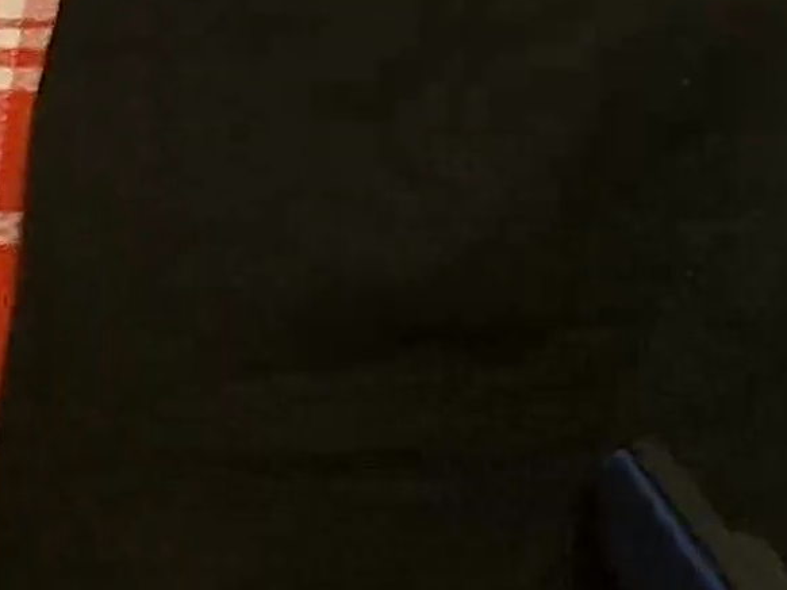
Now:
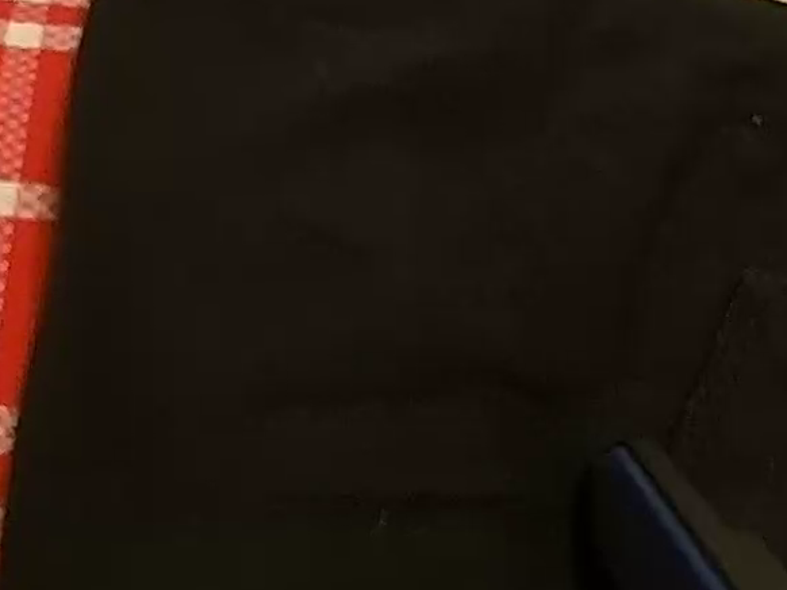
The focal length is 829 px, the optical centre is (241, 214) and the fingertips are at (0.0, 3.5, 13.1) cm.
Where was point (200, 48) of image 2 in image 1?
[152, 79]
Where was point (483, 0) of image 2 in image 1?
[416, 10]
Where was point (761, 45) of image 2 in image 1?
[705, 21]
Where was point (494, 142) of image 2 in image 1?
[432, 146]
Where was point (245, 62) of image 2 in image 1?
[194, 90]
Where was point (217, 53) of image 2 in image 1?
[167, 83]
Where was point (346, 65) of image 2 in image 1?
[288, 85]
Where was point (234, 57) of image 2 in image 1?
[184, 85]
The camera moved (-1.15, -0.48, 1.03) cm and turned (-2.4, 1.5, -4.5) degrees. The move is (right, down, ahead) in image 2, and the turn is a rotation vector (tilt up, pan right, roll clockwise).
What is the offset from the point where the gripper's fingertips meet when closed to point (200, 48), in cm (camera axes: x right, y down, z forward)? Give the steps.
In image 1: (152, 79)
Lens distortion: small
Without the rotation = (152, 79) rotated by (2.4, -1.5, 4.5) degrees = (142, 35)
Disparity in x = 142 - 200 = -58 px
Pixels from centre = 142 - 241 = -99 px
Depth = (focal length · move right - pixels from centre · move ahead) / disparity = (829 · (-1.15) - (-99) · 1.03) / (-58) = (-953.35 - (-101.97)) / (-58) = -851.38 / (-58) = 14.7 cm
Right of the camera = (x - centre x) · depth / focal length = (200 - 241) · 14.7 / 829 = -0.7 cm
Down from the camera = (y - centre y) · depth / focal length = (48 - 214) · 14.7 / 829 = -2.9 cm
Offset = (right, down, depth) - fingertips = (-0.7, -2.9, 14.7) - (0.0, 3.5, 13.1) = (-0.7, -6.4, 1.6) cm
Between the fingers? no
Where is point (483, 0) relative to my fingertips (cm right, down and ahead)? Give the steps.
In image 1: (416, 10)
Lens distortion: large, but it mostly cancels out here
Without the rotation = (416, 10) rotated by (2.4, -1.5, 4.5) degrees = (412, -12)
Disparity in x = 412 - 483 = -71 px
Pixels from centre = 412 - 241 = 171 px
Depth = (focal length · move right - pixels from centre · move ahead) / disparity = (829 · (-1.15) - 171 · 1.03) / (-71) = (-953.35 - 176.13) / (-71) = -1129.48 / (-71) = 15.9 cm
Right of the camera ≈ 4.9 cm
Down from the camera ≈ -4.3 cm
Offset = (right, down, depth) - fingertips = (4.9, -4.3, 15.9) - (0.0, 3.5, 13.1) = (4.9, -7.8, 2.8) cm
Between the fingers? no
